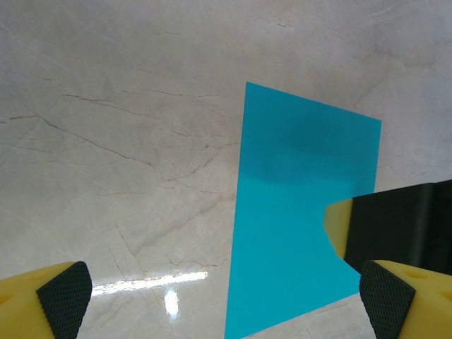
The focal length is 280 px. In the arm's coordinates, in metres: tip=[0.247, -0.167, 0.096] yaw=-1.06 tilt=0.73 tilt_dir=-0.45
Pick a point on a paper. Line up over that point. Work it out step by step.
Paper: at (309, 152)
Where the gripper would land: (139, 225)
Offset right in the picture: about 0.147 m
Offset up in the picture: about 0.041 m
Picture right, in the arm's axes = (cos(yaw), sin(yaw)) = (cos(-1.06), sin(-1.06)) = (0.489, -0.872)
Picture up, in the arm's axes = (-sin(yaw), cos(yaw)) = (0.872, 0.489)
Move = offset right * picture right + offset up * picture up = 0.147 * (0.489, -0.872) + 0.041 * (0.872, 0.489) = (0.108, -0.108) m
Goal = tip + move = (0.247, -0.167) + (0.108, -0.108) = (0.355, -0.275) m
Distance to move = sqrt(0.108^2 + (-0.108)^2) = 0.153 m
Already lined up (within 0.02 m)? 0.153 >= 0.02, so no
